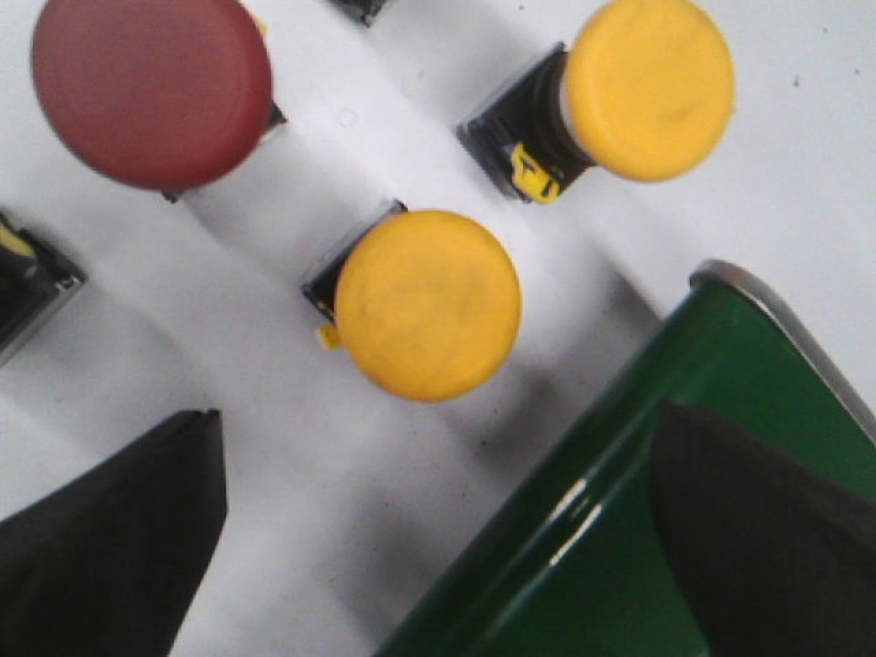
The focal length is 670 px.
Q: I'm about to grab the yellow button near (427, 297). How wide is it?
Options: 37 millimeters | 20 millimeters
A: 37 millimeters
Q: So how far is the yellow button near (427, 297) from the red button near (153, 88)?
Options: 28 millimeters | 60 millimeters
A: 60 millimeters
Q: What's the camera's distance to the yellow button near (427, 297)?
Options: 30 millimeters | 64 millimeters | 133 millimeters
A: 133 millimeters
